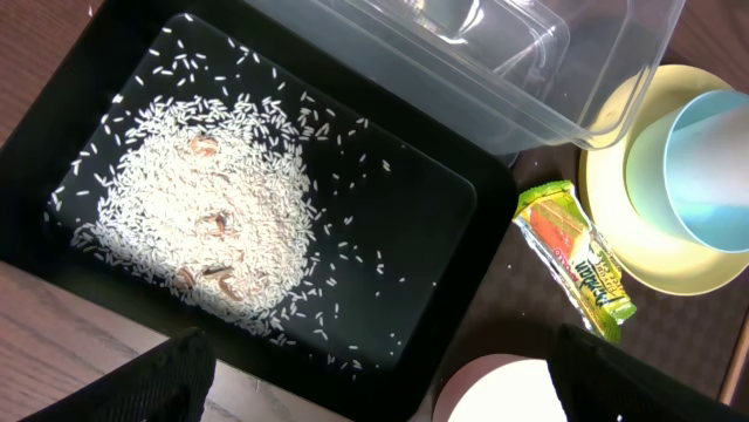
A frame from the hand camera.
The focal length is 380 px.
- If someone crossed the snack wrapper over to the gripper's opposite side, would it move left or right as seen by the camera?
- Left
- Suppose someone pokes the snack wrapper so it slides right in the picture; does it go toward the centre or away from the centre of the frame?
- Away from the centre
